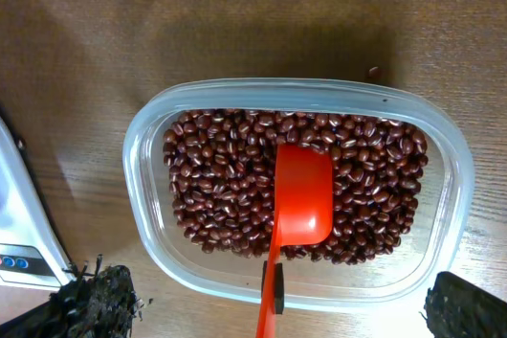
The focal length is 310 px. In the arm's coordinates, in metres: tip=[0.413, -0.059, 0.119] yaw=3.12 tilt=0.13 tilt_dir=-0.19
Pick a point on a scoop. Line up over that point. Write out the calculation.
Scoop: at (303, 167)
Spot straight below the gripper: (302, 194)
Error right in the picture ≈ 0.000 m
Error up in the picture ≈ 0.010 m
Picture right, in the arm's axes = (cos(yaw), sin(yaw)) = (cos(3.12), sin(3.12)) = (-1.000, 0.022)
Picture up, in the arm's axes = (-sin(yaw), cos(yaw)) = (-0.022, -1.000)
Move = error right * picture right + error up * picture up = 0.000 * (-1.000, 0.022) + 0.010 * (-0.022, -1.000) = (0.000, -0.010) m
Target = tip + move = (0.413, -0.059) + (0.000, -0.010) = (0.413, -0.069) m
Length of the move = sqrt(0.000^2 + (-0.010)^2) = 0.010 m
Lined up before the move (within 0.02 m)? 0.010 < 0.02, so yes
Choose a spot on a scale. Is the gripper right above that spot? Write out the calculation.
Scale: at (25, 261)
Spot straight below the gripper: (302, 194)
Error right in the picture ≈ -0.253 m
Error up in the picture ≈ -0.115 m
Picture right, in the arm's axes = (cos(yaw), sin(yaw)) = (cos(3.12), sin(3.12)) = (-1.000, 0.022)
Picture up, in the arm's axes = (-sin(yaw), cos(yaw)) = (-0.022, -1.000)
Move = error right * picture right + error up * picture up = -0.253 * (-1.000, 0.022) + (-0.115) * (-0.022, -1.000) = (0.256, 0.109) m
Target = tip + move = (0.413, -0.059) + (0.256, 0.109) = (0.669, 0.050) m
Length of the move = sqrt(0.256^2 + 0.109^2) = 0.278 m
Lined up (within 0.02 m)? 0.278 >= 0.02, so no
